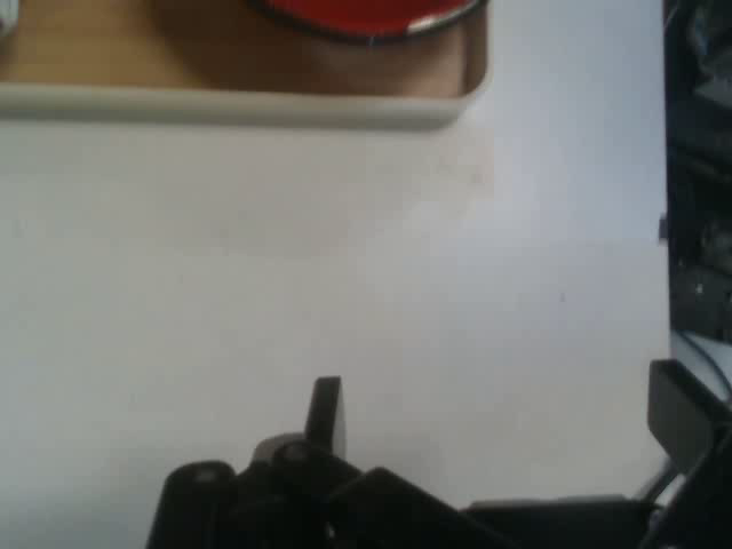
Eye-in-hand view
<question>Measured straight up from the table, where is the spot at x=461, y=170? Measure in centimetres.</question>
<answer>0.0 cm</answer>
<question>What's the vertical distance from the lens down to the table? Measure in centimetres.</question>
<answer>32.8 cm</answer>
